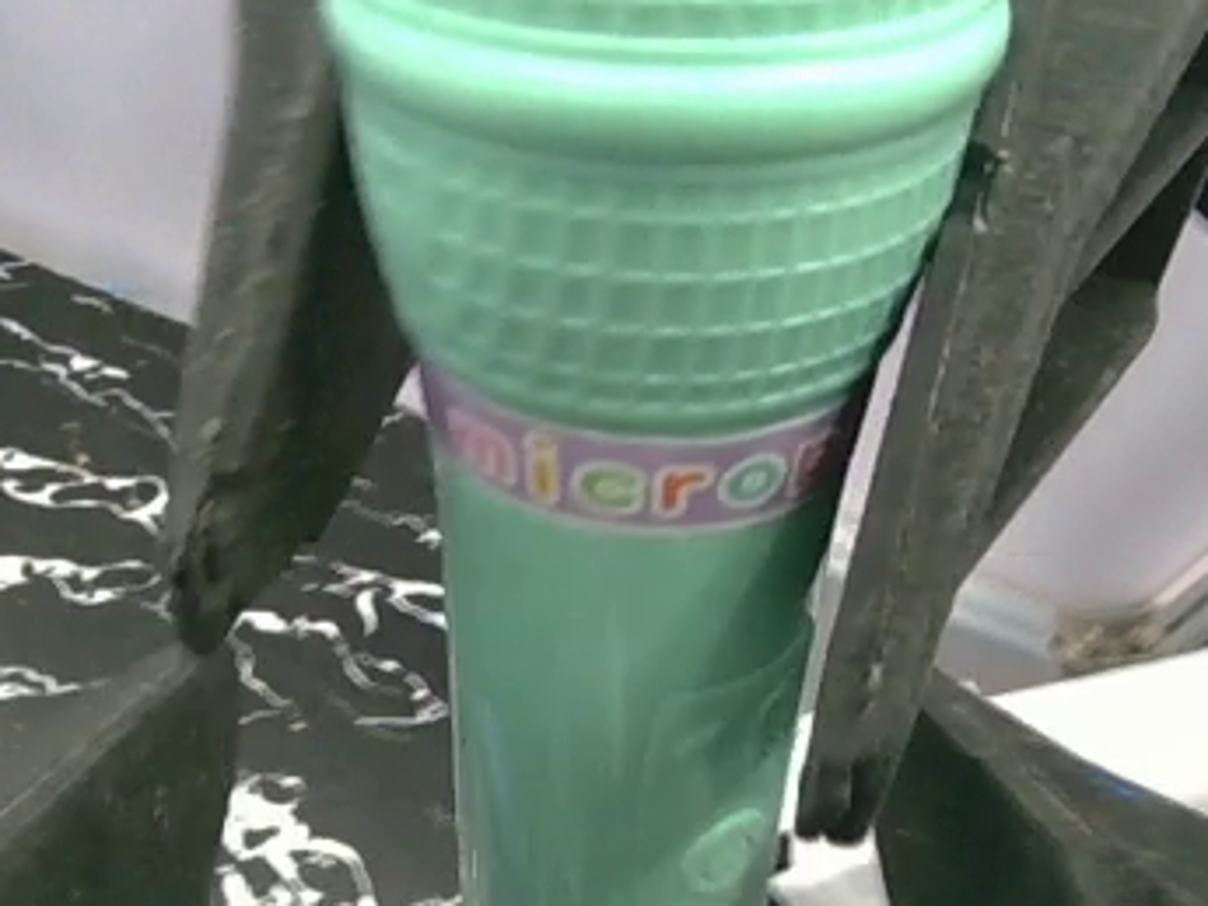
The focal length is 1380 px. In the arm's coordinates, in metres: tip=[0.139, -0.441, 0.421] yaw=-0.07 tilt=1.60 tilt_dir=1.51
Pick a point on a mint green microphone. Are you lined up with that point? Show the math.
Mint green microphone: at (670, 12)
Where the gripper would land if lowered straight down: (545, 678)
Error right in the picture ≈ -0.021 m, ignoring height (the point only appears right of the landing spot because of the viewpoint)
Error up in the picture ≈ -0.015 m, ignoring height (the point only appears above the landing spot because of the viewpoint)
Picture right, in the arm's axes = (cos(yaw), sin(yaw)) = (cos(-0.07), sin(-0.07)) = (0.998, -0.070)
Picture up, in the arm's axes = (-sin(yaw), cos(yaw)) = (0.070, 0.998)
Move = error right × picture right + error up × picture up = -0.021 × (0.998, -0.070) + (-0.015) × (0.070, 0.998) = (-0.022, -0.013) m
New position = tip + move = (0.139, -0.441) + (-0.022, -0.013) = (0.117, -0.454) m
Length of the move = √((-0.022)² + (-0.013)²) = 0.026 m
Lined up (within 0.02 m)? 0.026 ≥ 0.02, so no
